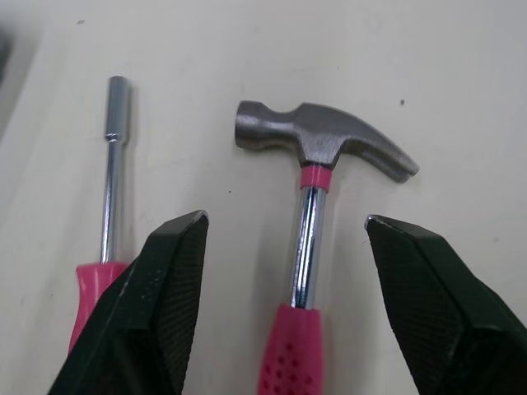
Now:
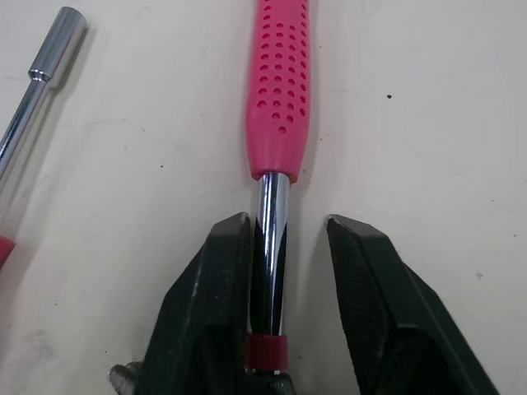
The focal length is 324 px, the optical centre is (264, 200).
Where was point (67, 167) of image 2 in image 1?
[154, 203]
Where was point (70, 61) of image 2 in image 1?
[129, 118]
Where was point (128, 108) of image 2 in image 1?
[185, 145]
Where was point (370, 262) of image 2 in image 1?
on the gripper
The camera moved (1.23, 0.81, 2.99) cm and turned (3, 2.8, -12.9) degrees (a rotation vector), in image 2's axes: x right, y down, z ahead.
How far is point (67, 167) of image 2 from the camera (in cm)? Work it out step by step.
Match in image 1: (154, 203)
Lens distortion: small
Without the rotation = (154, 203) rotated by (-3, -2.8, 12.9) degrees = (136, 193)
Shift in x = 136 - 67 = 69 px
Pixels from centre = 136 - 264 = -128 px
Depth = (focal length * move right - pixels from centre * move ahead) / shift = (324 * 1.23 - (-128) * 2.99) / 69 = (398.52 - (-382.72)) / 69 = 781.24 / 69 = 11.3 cm
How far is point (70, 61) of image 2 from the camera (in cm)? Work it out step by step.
Match in image 1: (129, 118)
Lens distortion: small
Without the rotation = (129, 118) rotated by (-3, -2.8, 12.9) degrees = (132, 104)
Shift in x = 132 - 70 = 62 px
Pixels from centre = 132 - 264 = -132 px
Depth = (focal length * move right - pixels from centre * move ahead) / shift = (324 * 1.23 - (-132) * 2.99) / 62 = (398.52 - (-394.68)) / 62 = 793.2 / 62 = 12.8 cm
